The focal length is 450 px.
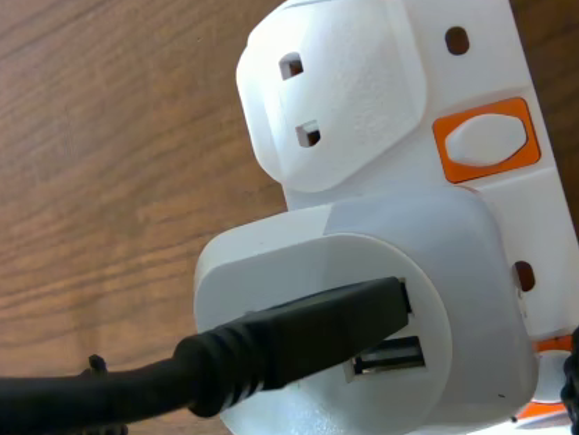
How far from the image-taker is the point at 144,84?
6.97 inches

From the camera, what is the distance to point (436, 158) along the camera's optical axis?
0.102 metres

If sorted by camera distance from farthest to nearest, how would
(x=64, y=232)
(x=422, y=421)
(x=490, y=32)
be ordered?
(x=64, y=232)
(x=490, y=32)
(x=422, y=421)

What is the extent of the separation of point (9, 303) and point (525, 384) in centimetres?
23.2

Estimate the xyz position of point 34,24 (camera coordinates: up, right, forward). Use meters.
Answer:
(0.084, -0.110, 0.206)

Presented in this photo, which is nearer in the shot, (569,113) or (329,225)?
(329,225)

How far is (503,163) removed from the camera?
0.321ft

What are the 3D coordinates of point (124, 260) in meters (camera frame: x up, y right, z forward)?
(-0.017, -0.066, 0.187)

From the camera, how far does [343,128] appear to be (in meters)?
0.110

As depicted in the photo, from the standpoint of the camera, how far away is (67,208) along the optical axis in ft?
0.662

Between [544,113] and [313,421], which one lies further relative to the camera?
[544,113]

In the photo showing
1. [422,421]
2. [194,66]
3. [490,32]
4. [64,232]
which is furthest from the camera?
[64,232]

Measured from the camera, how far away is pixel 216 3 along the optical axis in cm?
15.9

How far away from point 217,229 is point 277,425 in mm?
88

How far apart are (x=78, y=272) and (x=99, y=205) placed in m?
0.032

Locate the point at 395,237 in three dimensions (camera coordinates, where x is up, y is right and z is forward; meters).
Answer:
(-0.003, 0.018, 0.075)

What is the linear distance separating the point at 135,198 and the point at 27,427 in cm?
14.9

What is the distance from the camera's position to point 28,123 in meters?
0.212

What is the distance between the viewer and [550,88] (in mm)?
111

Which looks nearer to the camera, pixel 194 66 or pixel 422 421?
pixel 422 421

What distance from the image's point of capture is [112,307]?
0.192 metres

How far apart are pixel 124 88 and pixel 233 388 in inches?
6.37
